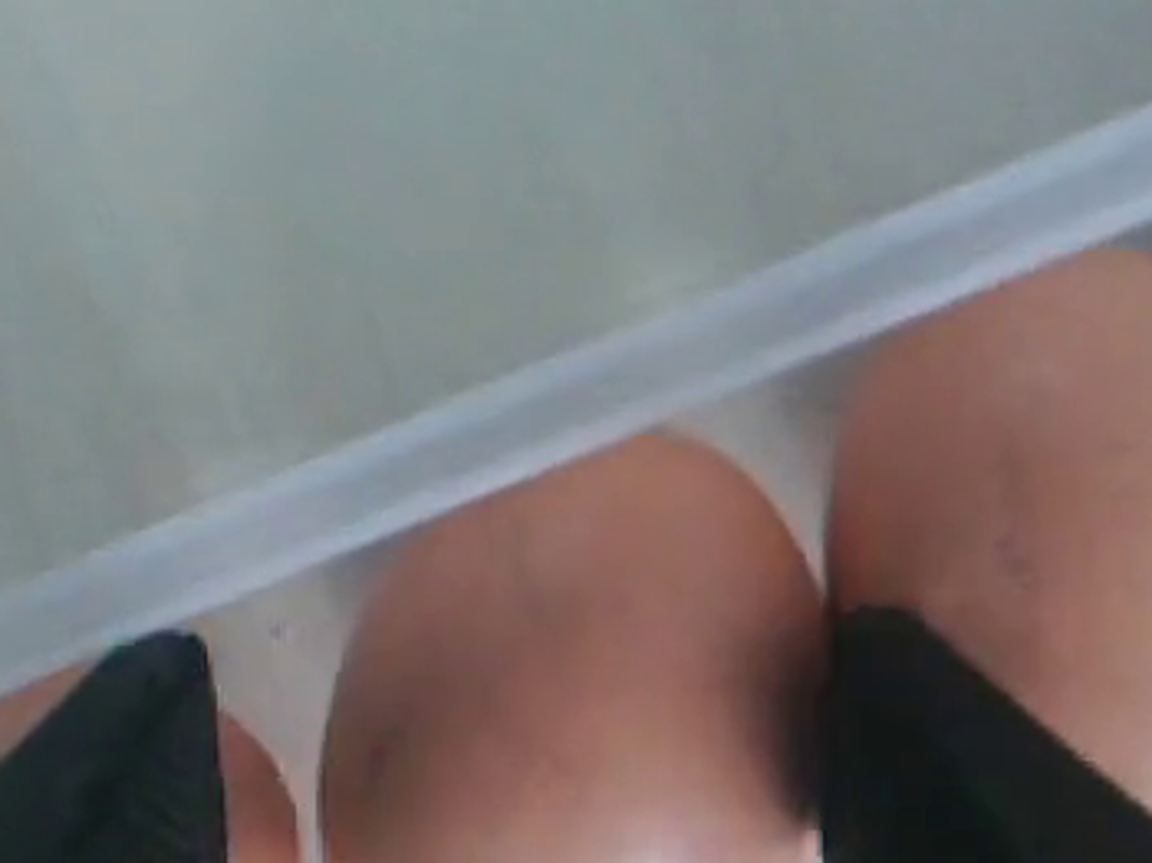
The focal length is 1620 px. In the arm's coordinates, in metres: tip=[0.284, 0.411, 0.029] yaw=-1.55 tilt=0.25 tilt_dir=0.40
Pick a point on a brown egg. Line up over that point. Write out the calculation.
Brown egg: pixel (564, 815)
Going straight down, the gripper lands at: (520, 746)
Offset right in the picture ≈ 0.003 m
Offset up in the picture ≈ -0.004 m
Picture right, in the arm's axes = (cos(yaw), sin(yaw)) = (cos(-1.55), sin(-1.55)) = (0.021, -1.000)
Picture up, in the arm's axes = (-sin(yaw), cos(yaw)) = (1.000, 0.021)
Move = offset right · picture right + offset up · picture up = 0.003 · (0.021, -1.000) + (-0.004) · (1.000, 0.021) = (-0.004, -0.003) m
Goal = tip + move = (0.284, 0.411) + (-0.004, -0.003) = (0.280, 0.408) m
Length of the move = √((-0.004)² + (-0.003)²) = 0.005 m
Lined up to begin with (within 0.02 m)? 0.005 < 0.02, so yes
